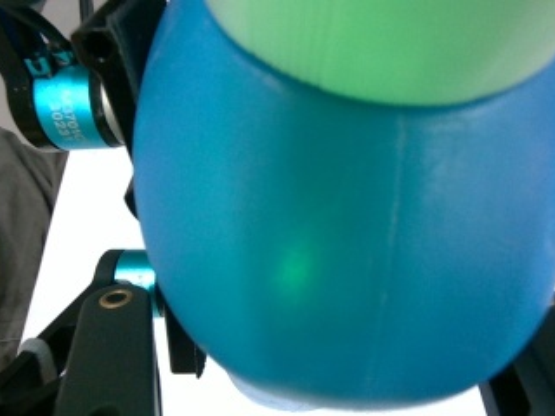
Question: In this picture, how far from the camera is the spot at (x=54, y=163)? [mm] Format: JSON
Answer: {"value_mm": 367}

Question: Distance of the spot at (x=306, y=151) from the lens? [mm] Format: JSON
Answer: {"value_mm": 47}

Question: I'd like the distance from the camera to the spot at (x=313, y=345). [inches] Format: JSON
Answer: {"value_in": 2.2}

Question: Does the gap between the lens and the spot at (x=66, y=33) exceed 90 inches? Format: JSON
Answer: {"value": false}

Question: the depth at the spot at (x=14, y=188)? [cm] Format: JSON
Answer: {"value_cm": 33.6}

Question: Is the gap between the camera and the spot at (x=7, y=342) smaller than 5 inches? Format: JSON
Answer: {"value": false}

